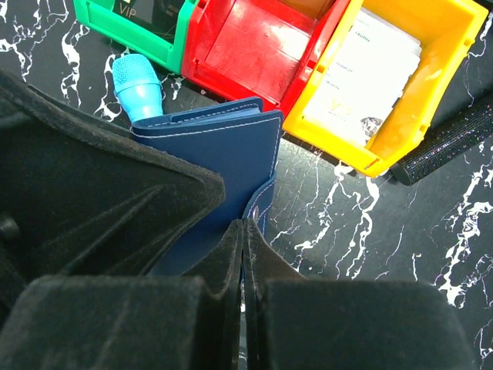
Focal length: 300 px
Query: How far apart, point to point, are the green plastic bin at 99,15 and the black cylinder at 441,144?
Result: 38.5 cm
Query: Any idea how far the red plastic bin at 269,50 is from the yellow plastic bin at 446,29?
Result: 18.5 cm
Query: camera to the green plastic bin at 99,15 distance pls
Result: 30.2 cm
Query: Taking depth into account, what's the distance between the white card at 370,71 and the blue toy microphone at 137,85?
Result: 25.3 cm
